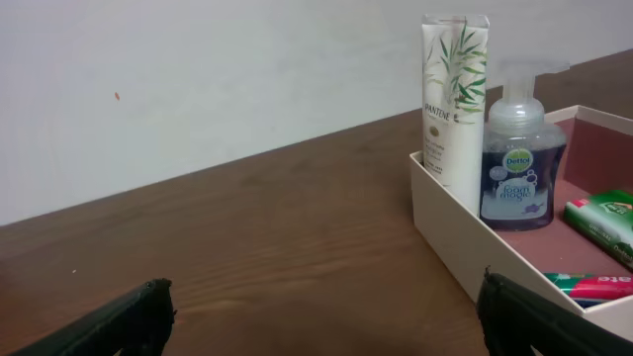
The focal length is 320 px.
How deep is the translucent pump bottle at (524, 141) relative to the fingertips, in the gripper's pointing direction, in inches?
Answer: 7.3 in
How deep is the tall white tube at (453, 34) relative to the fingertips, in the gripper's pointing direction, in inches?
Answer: 7.0 in
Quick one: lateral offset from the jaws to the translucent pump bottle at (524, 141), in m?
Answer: right 0.174 m
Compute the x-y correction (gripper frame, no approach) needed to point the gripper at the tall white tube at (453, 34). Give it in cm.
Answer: right 9.5 cm / up 6.5 cm
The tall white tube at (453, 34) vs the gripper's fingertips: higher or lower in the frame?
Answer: higher
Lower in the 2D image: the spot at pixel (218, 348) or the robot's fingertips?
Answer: the spot at pixel (218, 348)
